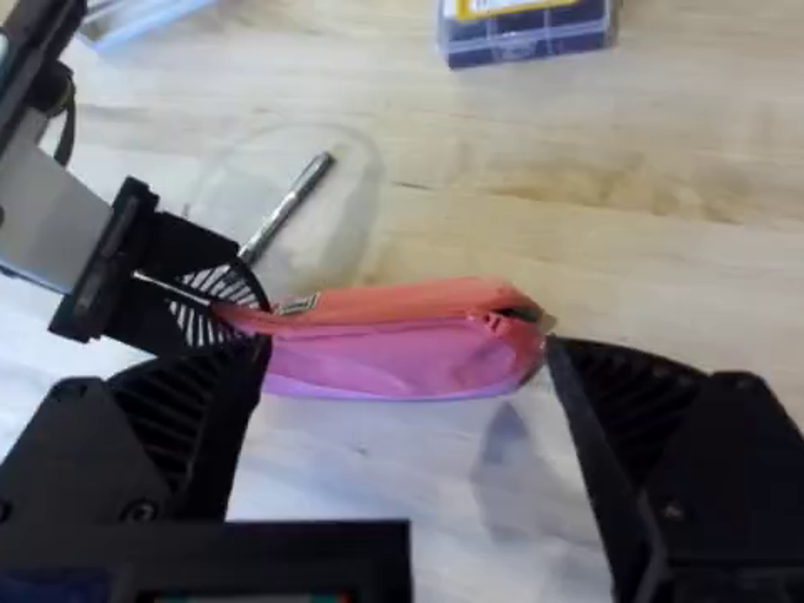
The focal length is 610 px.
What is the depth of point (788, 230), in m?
0.397
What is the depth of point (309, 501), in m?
0.455
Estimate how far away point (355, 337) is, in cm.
37.9
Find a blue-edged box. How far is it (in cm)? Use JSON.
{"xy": [525, 25], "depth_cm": 46.3}
